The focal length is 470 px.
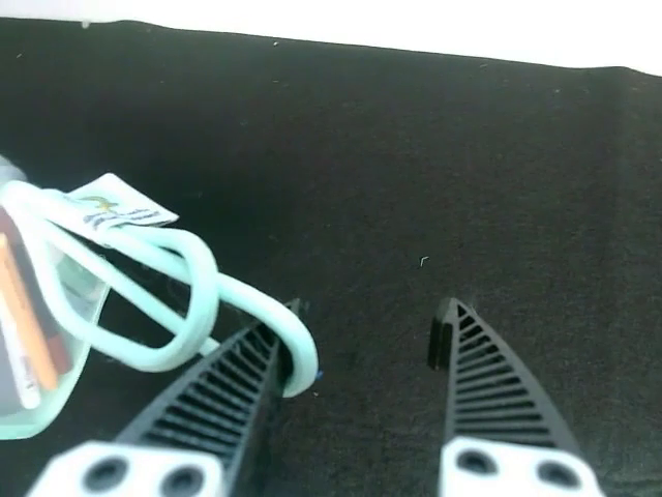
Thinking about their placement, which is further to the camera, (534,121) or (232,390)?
(534,121)

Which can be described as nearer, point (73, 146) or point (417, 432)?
point (417, 432)

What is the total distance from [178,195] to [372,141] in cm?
16.5

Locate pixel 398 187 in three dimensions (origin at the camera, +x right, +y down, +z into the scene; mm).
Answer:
(44, -48, 365)

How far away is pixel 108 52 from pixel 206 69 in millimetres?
105

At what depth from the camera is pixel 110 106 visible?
0.43 meters

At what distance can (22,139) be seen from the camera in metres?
0.42

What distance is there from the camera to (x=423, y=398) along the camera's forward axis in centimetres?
30.8

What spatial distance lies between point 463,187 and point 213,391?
298 millimetres

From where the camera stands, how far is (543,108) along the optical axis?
14.88 inches

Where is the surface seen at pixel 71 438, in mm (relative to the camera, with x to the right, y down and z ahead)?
(-188, 132, 324)

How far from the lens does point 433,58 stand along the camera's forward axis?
1.331 feet

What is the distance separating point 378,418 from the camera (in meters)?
0.31

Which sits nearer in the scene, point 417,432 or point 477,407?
point 477,407

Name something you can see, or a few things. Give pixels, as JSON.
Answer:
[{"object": "zipper cord", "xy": [207, 274]}]

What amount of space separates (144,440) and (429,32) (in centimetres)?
39.5

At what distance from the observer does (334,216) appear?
36.2 centimetres

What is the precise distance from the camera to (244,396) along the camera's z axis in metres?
0.10
